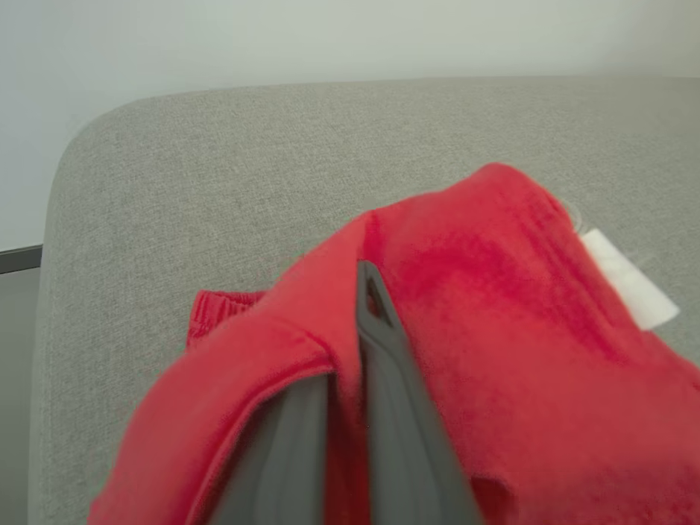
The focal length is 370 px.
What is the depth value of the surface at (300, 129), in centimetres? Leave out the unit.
20.7
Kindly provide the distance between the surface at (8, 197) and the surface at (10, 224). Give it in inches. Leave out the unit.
2.4
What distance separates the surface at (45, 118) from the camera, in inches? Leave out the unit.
15.1
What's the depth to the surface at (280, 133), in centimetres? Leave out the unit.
20.4
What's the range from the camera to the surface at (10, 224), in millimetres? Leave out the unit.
496
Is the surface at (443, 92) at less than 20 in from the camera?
yes
